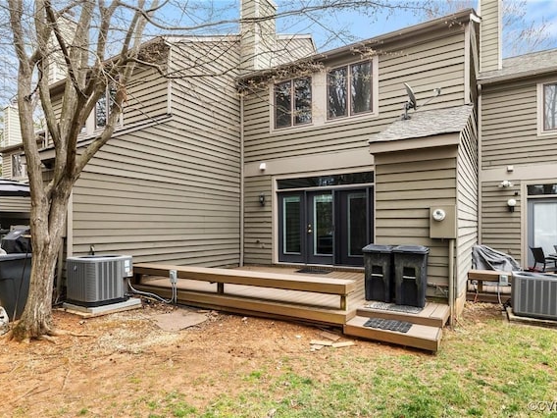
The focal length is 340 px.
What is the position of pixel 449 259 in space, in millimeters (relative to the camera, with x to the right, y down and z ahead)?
(2314, 683, 4611)

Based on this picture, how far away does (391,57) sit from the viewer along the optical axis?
7201 mm

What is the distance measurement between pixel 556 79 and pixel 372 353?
8.14 metres

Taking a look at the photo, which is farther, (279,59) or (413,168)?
(279,59)

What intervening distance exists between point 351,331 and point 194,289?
2.65 m

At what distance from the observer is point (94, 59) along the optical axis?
435 cm

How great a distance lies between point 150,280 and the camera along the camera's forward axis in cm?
636

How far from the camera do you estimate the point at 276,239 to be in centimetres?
845

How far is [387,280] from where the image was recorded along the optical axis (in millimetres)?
4744

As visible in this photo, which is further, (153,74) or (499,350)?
(153,74)

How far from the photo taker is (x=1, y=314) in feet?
13.8

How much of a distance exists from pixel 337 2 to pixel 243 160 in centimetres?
514

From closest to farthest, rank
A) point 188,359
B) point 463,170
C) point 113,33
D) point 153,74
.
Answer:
point 188,359
point 113,33
point 463,170
point 153,74

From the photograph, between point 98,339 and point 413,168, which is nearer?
point 98,339

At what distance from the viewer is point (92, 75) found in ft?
13.0

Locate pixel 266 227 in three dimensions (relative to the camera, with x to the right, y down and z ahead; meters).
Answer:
(-0.31, 0.46, 8.56)

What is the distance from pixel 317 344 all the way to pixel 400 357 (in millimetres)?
900

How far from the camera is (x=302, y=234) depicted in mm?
8177

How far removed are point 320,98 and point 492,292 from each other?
17.6ft

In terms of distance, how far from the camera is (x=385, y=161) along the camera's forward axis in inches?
201

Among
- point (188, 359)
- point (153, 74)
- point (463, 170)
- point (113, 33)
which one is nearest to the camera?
point (188, 359)

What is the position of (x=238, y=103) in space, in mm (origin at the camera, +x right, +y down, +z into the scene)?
(-1068, -2829, 9092)

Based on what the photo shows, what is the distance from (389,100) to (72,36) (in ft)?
19.0
